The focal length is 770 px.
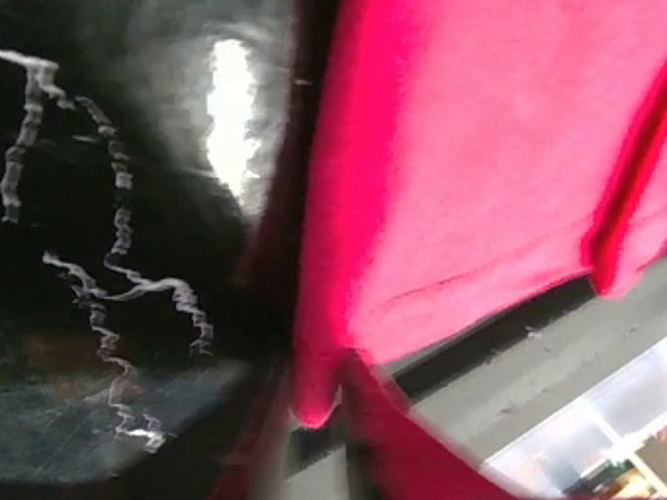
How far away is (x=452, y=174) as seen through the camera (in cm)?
12.8

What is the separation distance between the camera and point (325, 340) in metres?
0.133

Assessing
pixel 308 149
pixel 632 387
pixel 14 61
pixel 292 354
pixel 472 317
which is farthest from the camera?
pixel 632 387

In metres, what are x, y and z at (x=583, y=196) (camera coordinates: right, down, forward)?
(0.054, -0.012, 0.167)

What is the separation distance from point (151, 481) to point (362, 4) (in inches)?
2.31

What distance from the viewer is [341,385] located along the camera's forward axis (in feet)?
0.382

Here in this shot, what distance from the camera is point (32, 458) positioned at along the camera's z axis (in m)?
0.123

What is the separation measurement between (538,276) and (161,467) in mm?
122

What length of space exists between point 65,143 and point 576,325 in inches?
9.00

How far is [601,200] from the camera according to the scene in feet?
0.575

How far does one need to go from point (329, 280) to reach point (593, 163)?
0.068 metres

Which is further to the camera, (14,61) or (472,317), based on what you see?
(472,317)

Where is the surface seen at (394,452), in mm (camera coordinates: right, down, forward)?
(7, 24, 91)

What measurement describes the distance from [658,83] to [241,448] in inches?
4.39

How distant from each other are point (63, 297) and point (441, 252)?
0.235ft

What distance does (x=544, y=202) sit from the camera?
0.158 metres

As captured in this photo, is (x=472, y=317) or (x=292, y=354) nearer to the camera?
(x=292, y=354)

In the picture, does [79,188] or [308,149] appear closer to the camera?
[79,188]

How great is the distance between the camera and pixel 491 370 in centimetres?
25.3

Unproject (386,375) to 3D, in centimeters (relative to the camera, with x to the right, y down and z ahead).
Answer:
(1.4, 3.4, 20.8)

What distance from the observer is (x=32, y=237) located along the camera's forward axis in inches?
3.50

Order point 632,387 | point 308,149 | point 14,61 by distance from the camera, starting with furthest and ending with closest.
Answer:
point 632,387, point 308,149, point 14,61

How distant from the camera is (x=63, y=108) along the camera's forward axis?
0.079 meters
